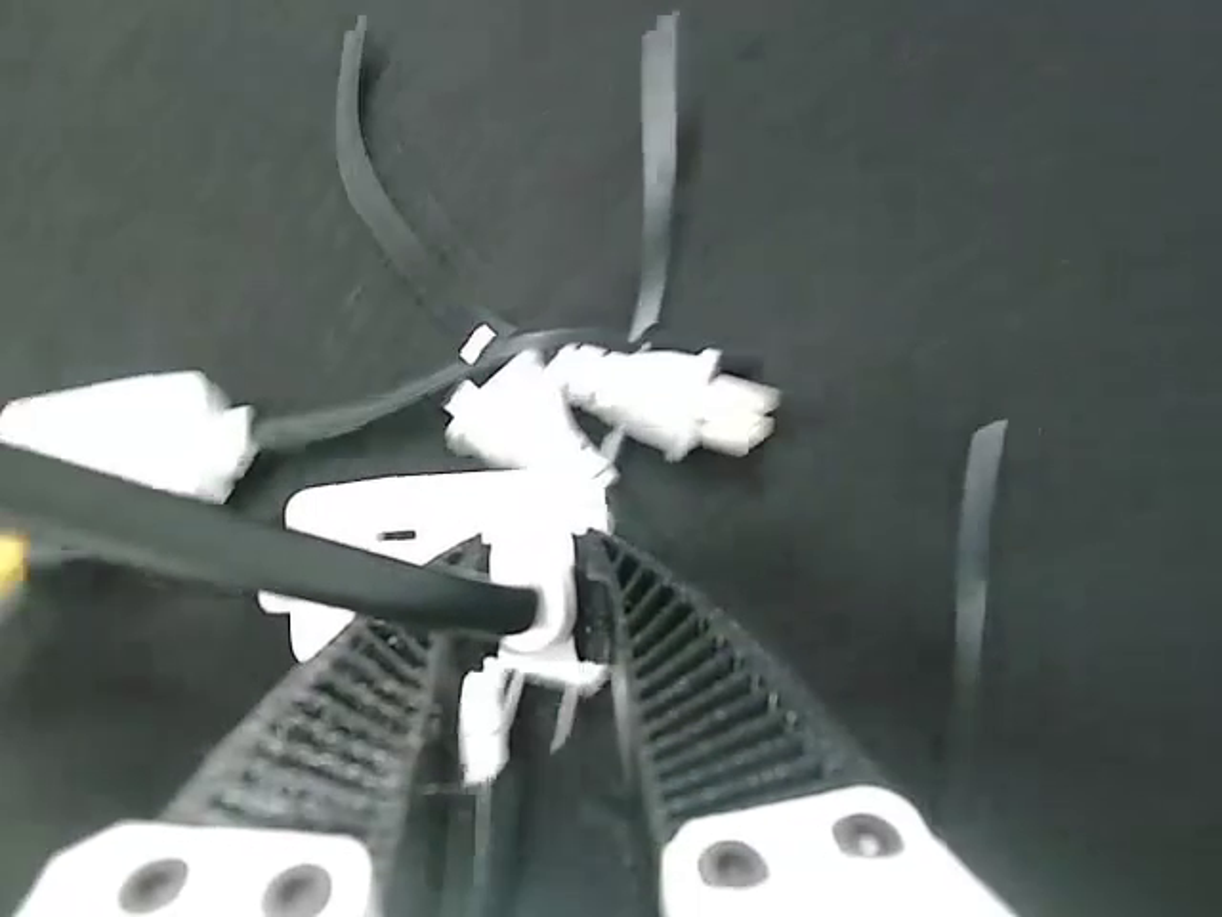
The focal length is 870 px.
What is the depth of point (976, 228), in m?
0.23
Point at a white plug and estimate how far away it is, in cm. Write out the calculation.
Location: (669, 396)
Endpoints: (570, 402), (774, 408)
Size in the image = √((774 - 570)² + (408 - 402)²) = 204 px
Real size ≈ 5.0 cm
Distance = focal length × real size / size in the image = 870 × 5.0 / 204 = 21.3 cm
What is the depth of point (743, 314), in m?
0.23
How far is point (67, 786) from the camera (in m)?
0.20
